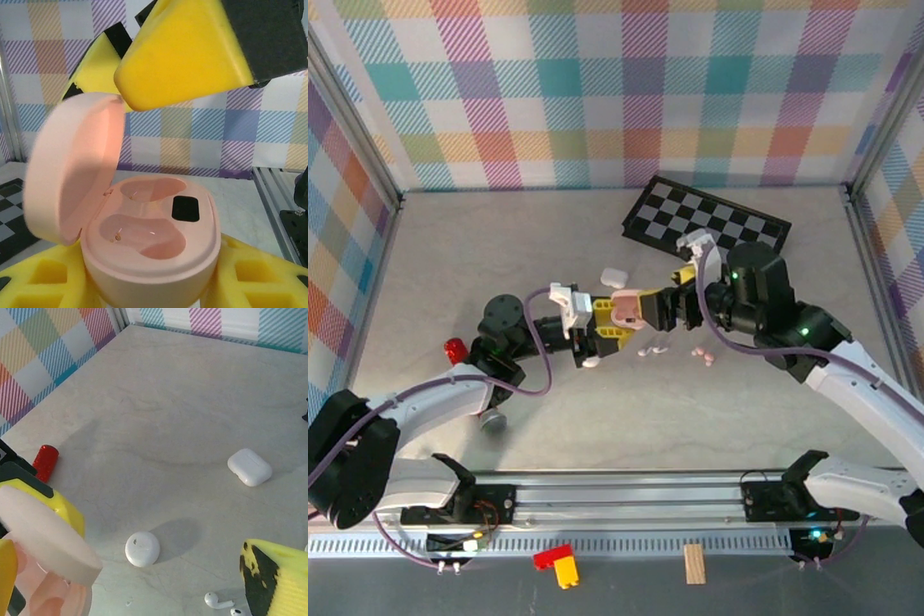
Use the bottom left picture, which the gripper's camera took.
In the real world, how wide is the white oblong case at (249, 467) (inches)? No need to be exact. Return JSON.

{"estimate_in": 2}

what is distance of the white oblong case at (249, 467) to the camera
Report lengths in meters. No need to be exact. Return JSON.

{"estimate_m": 0.39}

